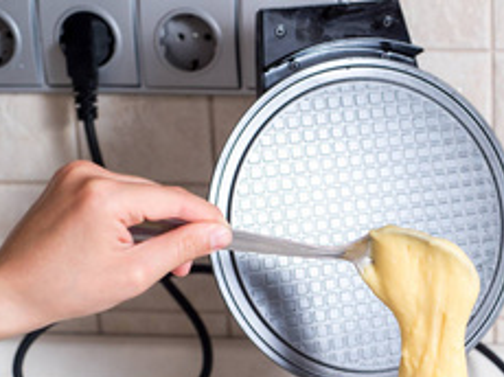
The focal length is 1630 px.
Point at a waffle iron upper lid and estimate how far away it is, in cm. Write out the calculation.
Pixel: (347, 193)
Edges: (268, 351), (434, 80)
Apparent span = √((434 - 268)² + (351 - 80)²) = 318 px
Physical span ≈ 20.7 cm
Distance = focal length · physical span / apparent span = 1630 · 20.7 / 318 = 106.1 cm
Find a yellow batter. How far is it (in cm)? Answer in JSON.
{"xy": [430, 349], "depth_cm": 98.2}
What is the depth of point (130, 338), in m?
1.25
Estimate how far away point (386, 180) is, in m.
1.07
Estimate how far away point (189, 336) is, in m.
1.25
